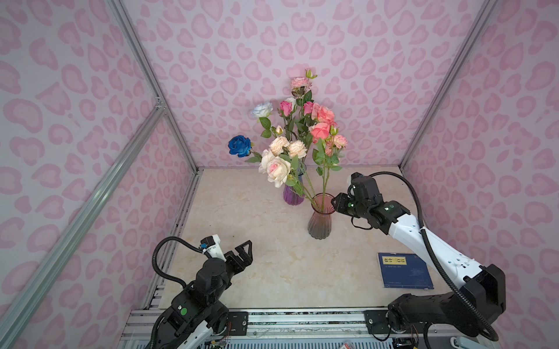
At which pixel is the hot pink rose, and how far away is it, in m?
(307, 107), 0.828 m
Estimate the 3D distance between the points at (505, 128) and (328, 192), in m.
0.59
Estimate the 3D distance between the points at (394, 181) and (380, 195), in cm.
64.1
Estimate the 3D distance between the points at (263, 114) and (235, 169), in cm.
51.0
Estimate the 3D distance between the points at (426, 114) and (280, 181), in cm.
83.2
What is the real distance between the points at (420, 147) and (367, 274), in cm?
70.7
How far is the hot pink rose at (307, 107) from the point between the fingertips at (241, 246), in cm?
56.8
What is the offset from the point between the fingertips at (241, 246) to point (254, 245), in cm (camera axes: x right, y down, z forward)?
1.8, 4.6, 19.1
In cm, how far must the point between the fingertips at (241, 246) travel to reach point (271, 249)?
20.5
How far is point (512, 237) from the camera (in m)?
0.67
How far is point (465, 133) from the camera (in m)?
0.84
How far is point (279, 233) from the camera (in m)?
0.97
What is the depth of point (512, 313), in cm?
68.0
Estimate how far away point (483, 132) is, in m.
0.77
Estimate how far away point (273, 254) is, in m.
0.91
